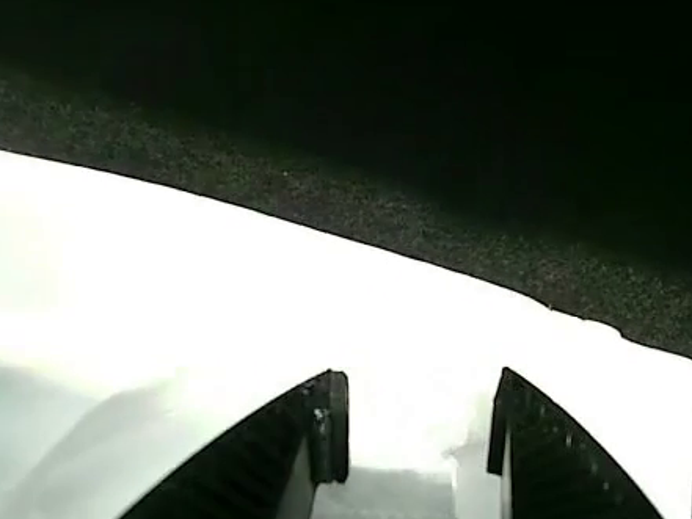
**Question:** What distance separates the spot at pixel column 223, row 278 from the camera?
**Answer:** 17.2 cm

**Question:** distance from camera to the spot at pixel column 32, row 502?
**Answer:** 16.1 cm

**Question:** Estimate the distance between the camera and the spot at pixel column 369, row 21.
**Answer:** 17.3 cm

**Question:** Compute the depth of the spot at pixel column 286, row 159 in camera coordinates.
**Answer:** 17.4 cm

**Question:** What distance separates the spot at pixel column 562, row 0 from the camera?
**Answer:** 17.2 cm

